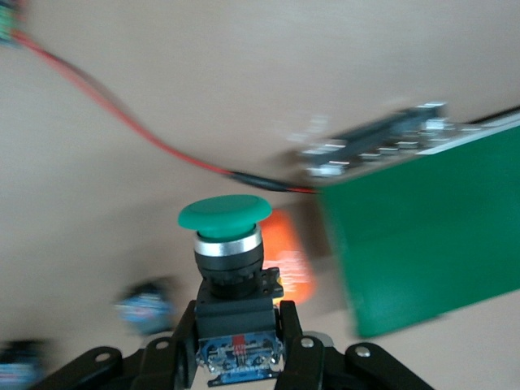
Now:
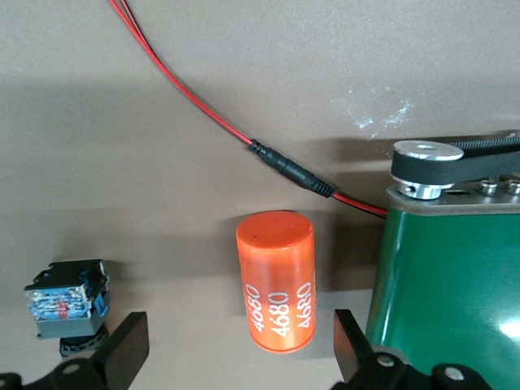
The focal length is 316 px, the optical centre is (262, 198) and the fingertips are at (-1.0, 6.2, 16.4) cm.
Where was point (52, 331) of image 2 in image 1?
[135, 328]
